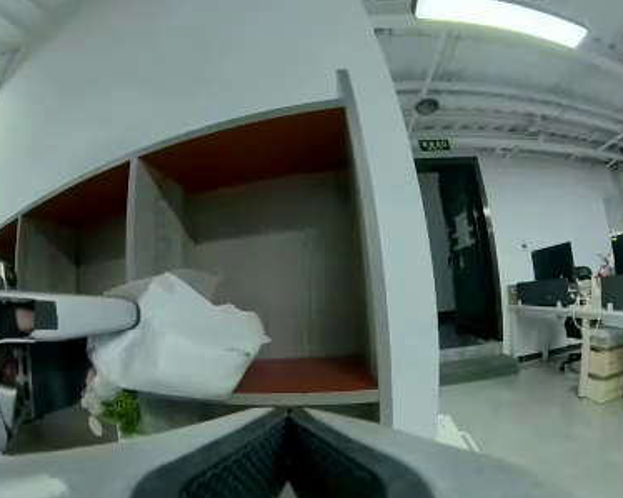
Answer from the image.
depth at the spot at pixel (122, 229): 39.3 cm
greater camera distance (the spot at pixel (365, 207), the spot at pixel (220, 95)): The spot at pixel (220, 95)
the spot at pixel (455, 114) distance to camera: 243.6 cm
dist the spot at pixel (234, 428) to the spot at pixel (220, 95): 51.1 cm
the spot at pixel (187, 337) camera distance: 16.8 cm
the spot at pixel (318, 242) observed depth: 35.0 cm
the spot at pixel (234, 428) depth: 7.8 cm
